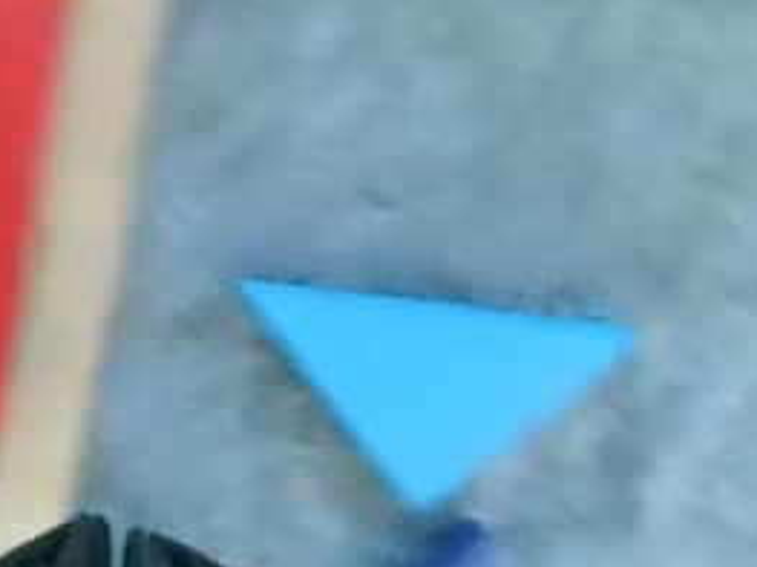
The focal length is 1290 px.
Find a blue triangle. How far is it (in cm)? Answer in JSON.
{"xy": [438, 387], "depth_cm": 15.2}
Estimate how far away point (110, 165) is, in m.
0.147
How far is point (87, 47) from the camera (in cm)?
14.6
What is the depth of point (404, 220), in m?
0.158
